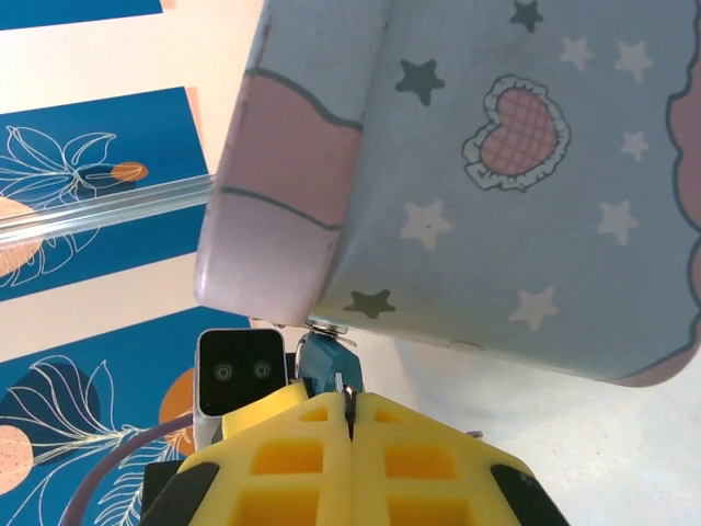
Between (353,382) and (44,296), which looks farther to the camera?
(44,296)

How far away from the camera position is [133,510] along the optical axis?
2.244 feet

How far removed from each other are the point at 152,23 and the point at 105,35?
58 millimetres

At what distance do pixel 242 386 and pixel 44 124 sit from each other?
2.016ft

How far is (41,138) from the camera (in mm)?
630

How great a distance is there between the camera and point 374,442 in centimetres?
7.1

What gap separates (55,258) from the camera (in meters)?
0.80

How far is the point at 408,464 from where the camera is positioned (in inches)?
2.87

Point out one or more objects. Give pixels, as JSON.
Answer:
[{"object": "key", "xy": [347, 391]}]

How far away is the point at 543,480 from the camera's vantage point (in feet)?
0.72

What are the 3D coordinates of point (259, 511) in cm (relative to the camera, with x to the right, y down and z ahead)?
(-1.3, 3.5, 6.1)

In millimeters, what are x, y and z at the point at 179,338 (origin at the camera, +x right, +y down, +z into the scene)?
(-308, 136, 780)

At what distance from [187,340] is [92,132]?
37.8cm

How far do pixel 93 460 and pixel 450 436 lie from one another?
32.19 inches

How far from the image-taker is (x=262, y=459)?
0.229ft

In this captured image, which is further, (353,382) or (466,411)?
(466,411)

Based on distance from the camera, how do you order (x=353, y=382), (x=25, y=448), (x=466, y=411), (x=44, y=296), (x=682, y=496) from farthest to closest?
(x=44, y=296)
(x=25, y=448)
(x=466, y=411)
(x=682, y=496)
(x=353, y=382)

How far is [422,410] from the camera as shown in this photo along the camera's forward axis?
1.255 ft
